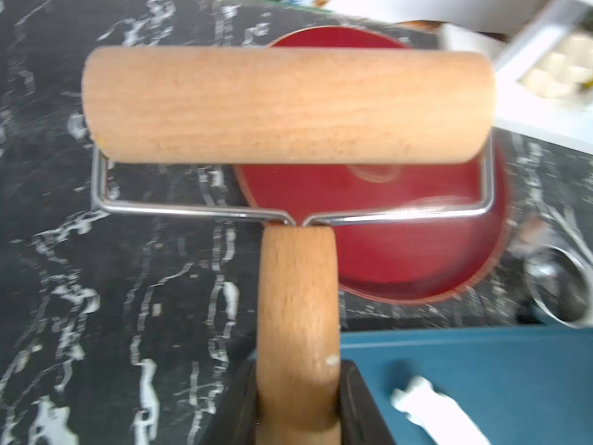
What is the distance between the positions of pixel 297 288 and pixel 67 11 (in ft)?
1.27

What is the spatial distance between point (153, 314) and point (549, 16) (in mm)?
498

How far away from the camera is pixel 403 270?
0.944ft

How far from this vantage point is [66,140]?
25.6 centimetres

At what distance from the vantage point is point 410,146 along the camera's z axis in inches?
3.29

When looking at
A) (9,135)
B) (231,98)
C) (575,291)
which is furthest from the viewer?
(575,291)

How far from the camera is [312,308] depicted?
8.0cm

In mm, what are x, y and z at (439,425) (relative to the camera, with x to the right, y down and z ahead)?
(106, 140, 231)

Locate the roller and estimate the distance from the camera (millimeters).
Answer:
[288, 104], 77 millimeters

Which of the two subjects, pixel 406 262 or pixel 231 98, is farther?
pixel 406 262

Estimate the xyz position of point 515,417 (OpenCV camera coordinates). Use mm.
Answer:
(185, 153, 262)

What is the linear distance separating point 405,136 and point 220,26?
1.128ft

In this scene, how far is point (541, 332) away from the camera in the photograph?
0.970ft

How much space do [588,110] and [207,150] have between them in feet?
1.95

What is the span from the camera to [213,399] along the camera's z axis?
0.22 metres

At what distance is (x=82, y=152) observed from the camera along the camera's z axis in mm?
256

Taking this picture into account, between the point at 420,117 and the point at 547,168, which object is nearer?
the point at 420,117

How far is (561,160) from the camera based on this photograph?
15.84 inches
